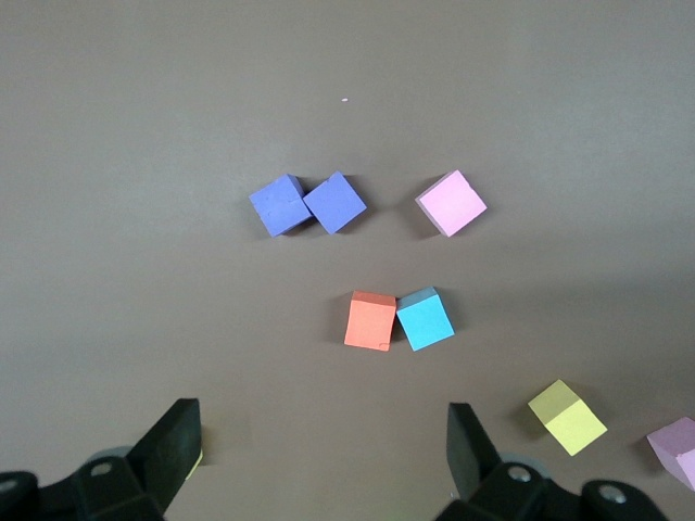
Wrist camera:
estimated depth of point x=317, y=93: 576 mm
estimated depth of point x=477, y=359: 618 mm
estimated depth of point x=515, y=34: 554 mm
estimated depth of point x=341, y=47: 566 mm
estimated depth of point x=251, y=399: 643 mm
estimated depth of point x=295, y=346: 628 mm
